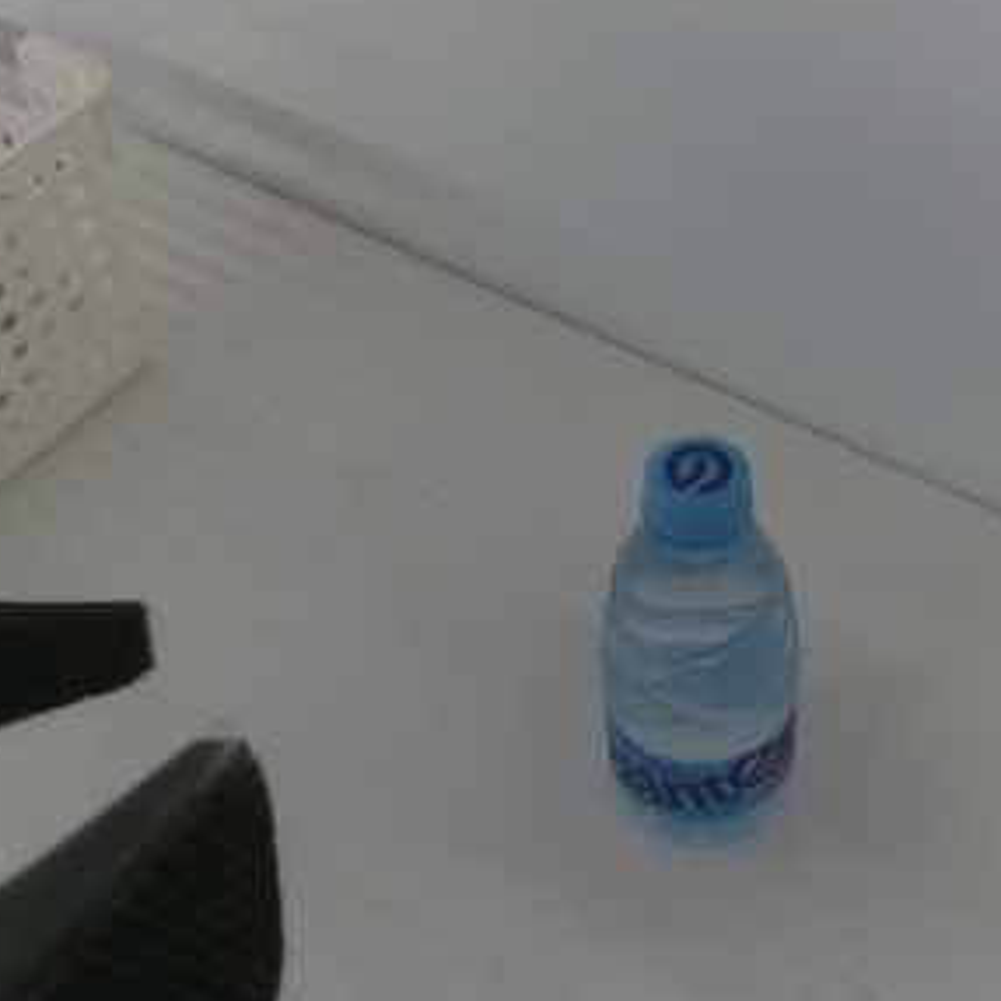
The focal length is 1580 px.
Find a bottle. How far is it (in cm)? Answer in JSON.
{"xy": [701, 649], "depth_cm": 46.4}
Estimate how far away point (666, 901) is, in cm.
54.2
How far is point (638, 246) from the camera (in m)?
0.68
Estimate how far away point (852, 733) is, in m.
0.59
